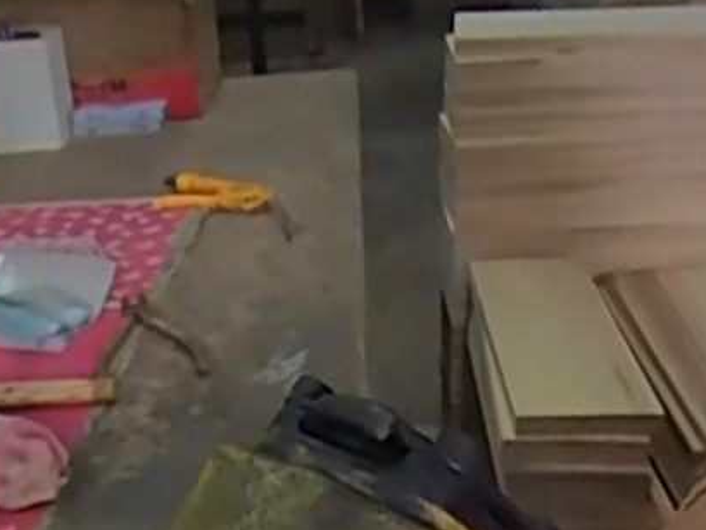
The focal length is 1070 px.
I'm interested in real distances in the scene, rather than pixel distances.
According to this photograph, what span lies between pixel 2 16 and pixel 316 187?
53.4 cm

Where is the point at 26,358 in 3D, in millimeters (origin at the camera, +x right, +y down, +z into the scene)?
(-272, 78, 874)

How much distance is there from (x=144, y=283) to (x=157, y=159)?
52.7cm

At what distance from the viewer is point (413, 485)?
183mm

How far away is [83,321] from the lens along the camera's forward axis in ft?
2.975

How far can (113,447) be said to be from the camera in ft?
2.400

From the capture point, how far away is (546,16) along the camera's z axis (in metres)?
0.977

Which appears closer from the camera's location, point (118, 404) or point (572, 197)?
point (118, 404)

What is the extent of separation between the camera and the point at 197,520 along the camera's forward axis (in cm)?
19.4

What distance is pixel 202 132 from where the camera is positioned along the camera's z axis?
1531 mm

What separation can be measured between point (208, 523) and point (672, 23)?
2.788 feet

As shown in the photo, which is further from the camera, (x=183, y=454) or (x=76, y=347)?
(x=76, y=347)

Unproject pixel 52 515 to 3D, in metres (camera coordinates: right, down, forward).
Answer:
(-0.187, 0.156, 0.654)

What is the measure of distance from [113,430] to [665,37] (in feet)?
1.871

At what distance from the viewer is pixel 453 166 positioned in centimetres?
97.6

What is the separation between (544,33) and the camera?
95.4cm

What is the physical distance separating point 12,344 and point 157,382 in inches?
5.80

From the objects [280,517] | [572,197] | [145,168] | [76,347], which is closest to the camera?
[280,517]

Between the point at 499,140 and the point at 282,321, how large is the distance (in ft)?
0.824

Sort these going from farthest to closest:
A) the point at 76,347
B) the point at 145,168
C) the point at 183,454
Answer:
the point at 145,168 → the point at 76,347 → the point at 183,454

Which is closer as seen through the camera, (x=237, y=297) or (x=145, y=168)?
(x=237, y=297)

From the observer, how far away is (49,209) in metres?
1.196

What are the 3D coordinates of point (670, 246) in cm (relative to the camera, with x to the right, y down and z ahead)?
(28.7, -1.7, 100.5)
